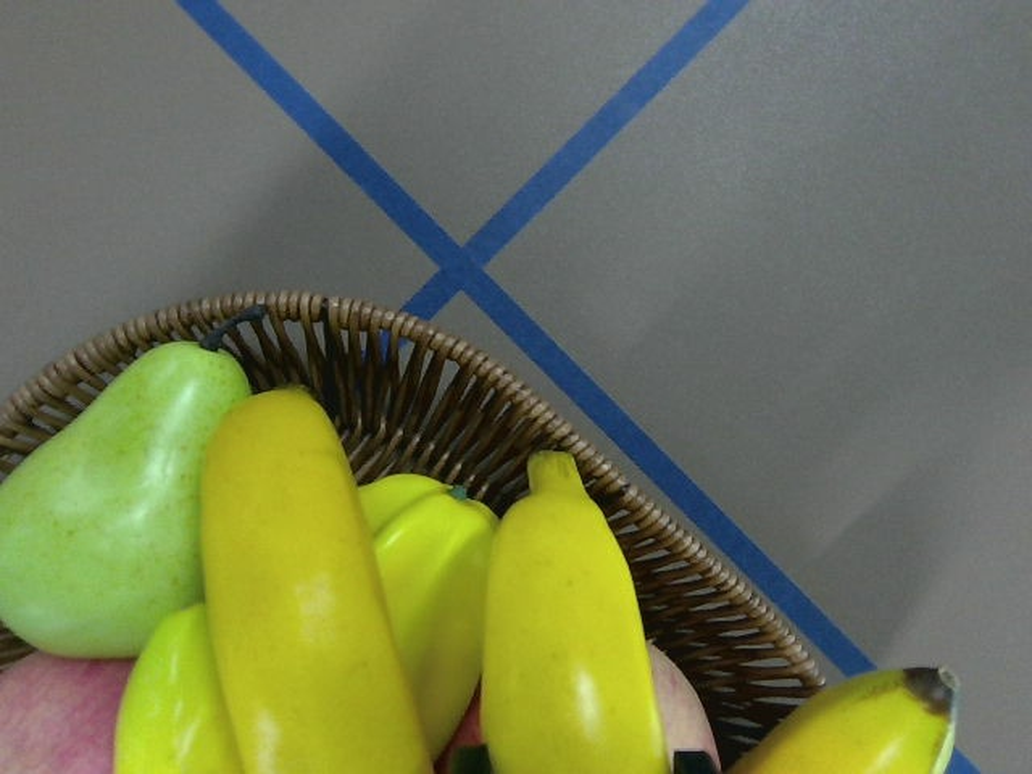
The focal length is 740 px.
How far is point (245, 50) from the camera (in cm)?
25.2
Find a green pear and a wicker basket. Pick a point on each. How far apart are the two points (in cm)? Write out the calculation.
Green pear: pixel (102, 503), depth ≈ 18.7 cm
Wicker basket: pixel (416, 402), depth ≈ 23.4 cm
Gap across the image ≈ 7.7 cm
Depth gap = 23.4 − 18.7 = 4.7 cm
Distance = √(gap across the image² + depth gap²) = √(7.7² + 4.7²) = 9.0 cm
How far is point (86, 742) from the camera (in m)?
0.186
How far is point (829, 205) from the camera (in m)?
0.256
